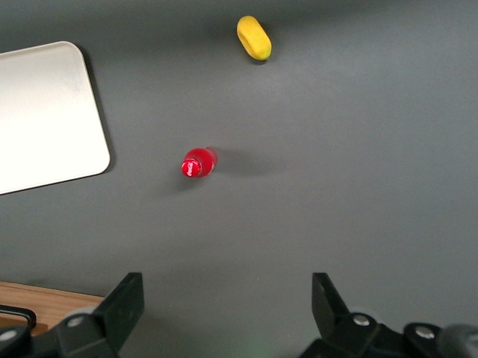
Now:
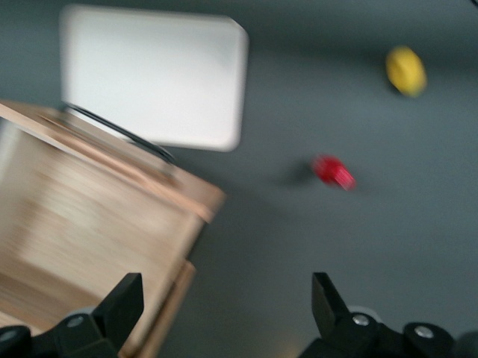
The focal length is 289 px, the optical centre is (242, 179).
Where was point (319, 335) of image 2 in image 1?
on the gripper
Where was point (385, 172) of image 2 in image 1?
[272, 145]
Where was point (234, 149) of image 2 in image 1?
[113, 168]
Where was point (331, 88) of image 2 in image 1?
[188, 78]
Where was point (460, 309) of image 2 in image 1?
[399, 262]
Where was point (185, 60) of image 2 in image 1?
[36, 95]
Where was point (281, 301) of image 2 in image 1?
[215, 307]
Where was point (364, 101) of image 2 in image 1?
[224, 81]
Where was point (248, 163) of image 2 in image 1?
[132, 178]
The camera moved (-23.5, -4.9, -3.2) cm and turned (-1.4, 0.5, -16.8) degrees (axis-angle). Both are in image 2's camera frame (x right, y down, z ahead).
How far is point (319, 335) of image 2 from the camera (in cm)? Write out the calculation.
In image 1: it moves with the camera, so can't triangulate
Depth ≈ 68.6 cm
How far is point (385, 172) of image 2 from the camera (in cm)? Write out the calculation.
In image 1: (272, 145)
Lens distortion: small
Without the rotation = (272, 145) rotated by (1.4, -0.5, 16.8) degrees = (279, 148)
Disparity in x = 279 − 385 = -106 px
Pixels from centre = 279 − 242 = 37 px
Depth = (focal length × move right − pixels from centre × move ahead) ÷ disparity = (289 × (-23.5) − 37 × (-3.2)) ÷ (-106) = (-6791.5 − (-118.4)) ÷ (-106) = -6673.1 ÷ (-106) = 63.0 cm
